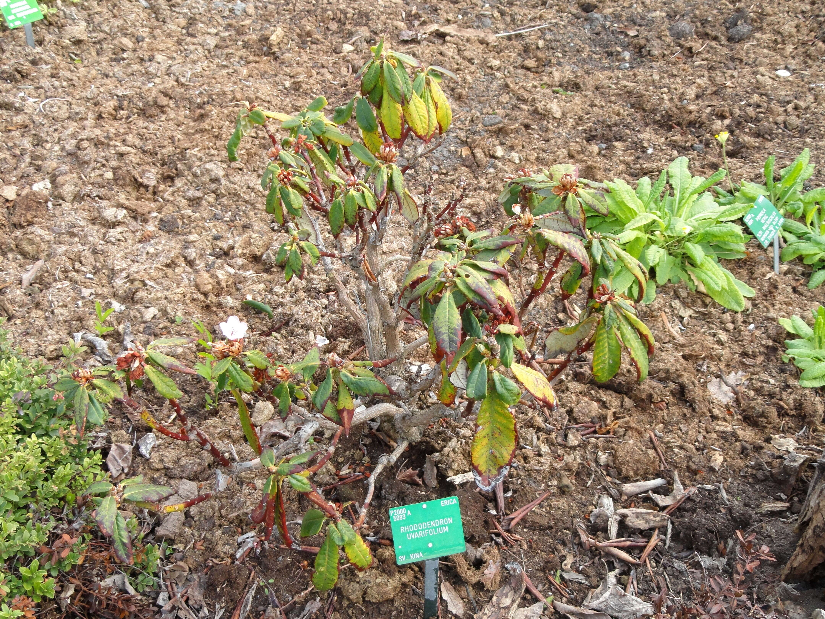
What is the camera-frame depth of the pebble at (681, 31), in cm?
421.9
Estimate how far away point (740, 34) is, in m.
4.180
